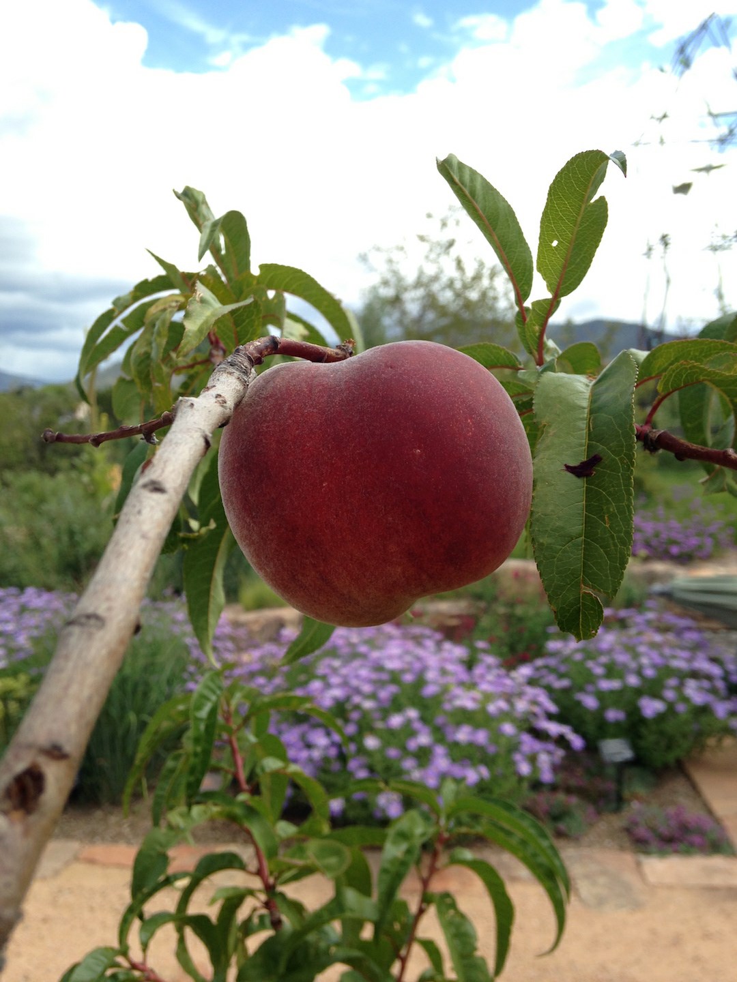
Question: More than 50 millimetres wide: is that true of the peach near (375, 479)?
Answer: Yes.

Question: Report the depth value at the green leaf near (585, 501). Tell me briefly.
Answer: Roughly 274 millimetres.

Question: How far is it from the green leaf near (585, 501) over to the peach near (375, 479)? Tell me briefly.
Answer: approx 53 millimetres

